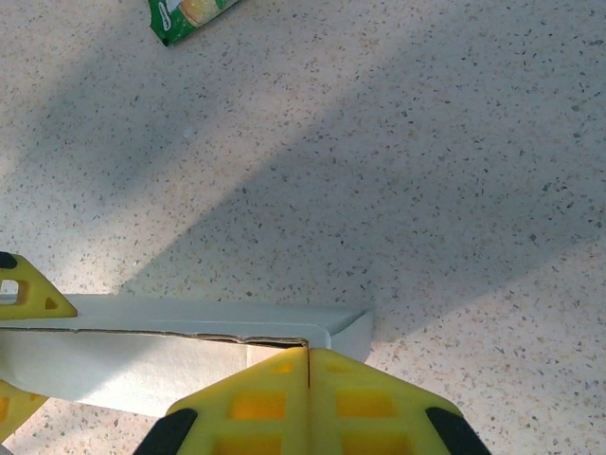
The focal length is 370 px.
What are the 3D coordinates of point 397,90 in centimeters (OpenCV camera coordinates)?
(6.4, -9.7, 25.4)

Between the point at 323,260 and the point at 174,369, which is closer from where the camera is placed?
the point at 174,369

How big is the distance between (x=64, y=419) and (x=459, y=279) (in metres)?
0.30

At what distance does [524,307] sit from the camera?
0.695 ft

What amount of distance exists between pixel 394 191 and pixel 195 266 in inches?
5.93

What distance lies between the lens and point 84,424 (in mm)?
272

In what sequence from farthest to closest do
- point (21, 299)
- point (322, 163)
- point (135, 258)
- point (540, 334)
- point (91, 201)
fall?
point (91, 201) > point (135, 258) > point (322, 163) > point (540, 334) > point (21, 299)

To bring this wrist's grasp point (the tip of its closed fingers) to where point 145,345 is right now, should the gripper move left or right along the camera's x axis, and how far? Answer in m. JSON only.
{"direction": "left", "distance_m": 0.054}

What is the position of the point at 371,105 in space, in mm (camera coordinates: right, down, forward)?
(47, -87, 257)

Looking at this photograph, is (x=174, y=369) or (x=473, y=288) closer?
(x=174, y=369)

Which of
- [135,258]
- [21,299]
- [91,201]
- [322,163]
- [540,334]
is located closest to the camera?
[21,299]

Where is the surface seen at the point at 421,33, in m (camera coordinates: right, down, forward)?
(0.082, -0.138, 0.257)

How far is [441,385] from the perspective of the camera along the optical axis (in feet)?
0.71

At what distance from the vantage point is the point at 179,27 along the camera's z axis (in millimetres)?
299

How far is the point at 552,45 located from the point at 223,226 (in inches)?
9.74

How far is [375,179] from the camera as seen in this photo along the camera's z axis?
9.75 inches

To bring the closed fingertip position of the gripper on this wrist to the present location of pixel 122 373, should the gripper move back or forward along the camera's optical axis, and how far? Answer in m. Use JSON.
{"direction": "forward", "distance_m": 0.030}

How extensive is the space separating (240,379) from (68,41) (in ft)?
1.32

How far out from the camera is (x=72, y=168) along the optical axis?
0.32 meters

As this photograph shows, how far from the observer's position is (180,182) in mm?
287

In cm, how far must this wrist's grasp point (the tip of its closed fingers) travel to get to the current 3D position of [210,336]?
4.3

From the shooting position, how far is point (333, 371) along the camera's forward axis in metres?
0.08

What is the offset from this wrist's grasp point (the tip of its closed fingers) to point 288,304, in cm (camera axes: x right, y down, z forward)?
(-1.2, 1.4, 15.5)

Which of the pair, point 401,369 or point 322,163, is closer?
point 401,369

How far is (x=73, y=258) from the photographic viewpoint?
30.2 cm

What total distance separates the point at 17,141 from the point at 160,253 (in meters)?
0.20

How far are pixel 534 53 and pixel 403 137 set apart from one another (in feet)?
0.32
